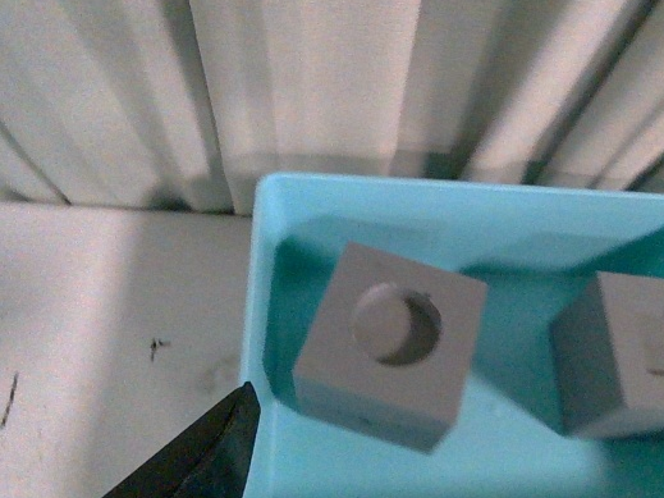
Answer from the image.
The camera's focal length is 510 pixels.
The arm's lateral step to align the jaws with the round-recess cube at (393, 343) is 17 millimetres left.
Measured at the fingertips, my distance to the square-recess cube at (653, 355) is 260 millimetres.
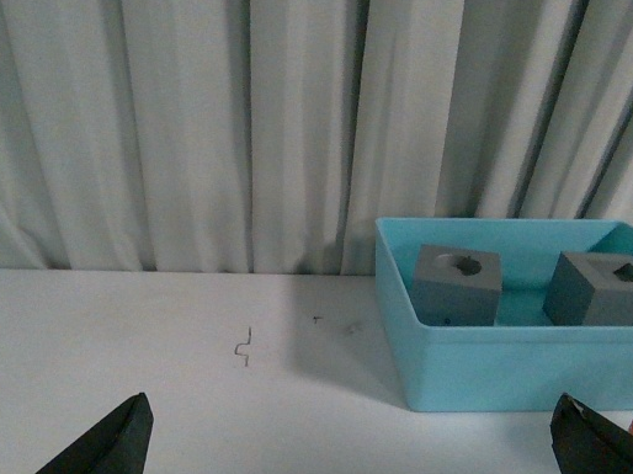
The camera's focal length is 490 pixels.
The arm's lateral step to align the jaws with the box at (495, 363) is 163 millimetres right.
